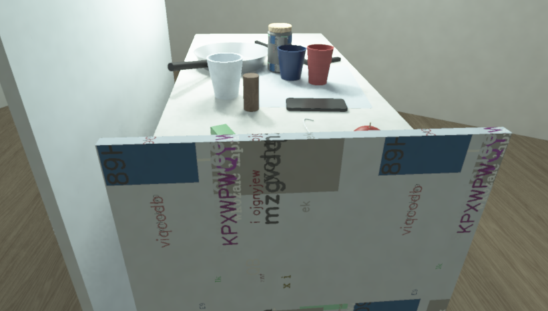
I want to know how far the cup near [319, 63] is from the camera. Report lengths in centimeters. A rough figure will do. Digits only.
99
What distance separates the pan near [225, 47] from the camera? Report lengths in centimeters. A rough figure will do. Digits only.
126
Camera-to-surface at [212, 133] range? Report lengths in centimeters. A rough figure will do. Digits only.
69
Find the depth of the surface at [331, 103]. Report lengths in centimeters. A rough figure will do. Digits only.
89
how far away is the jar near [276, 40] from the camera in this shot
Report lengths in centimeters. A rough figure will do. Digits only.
107
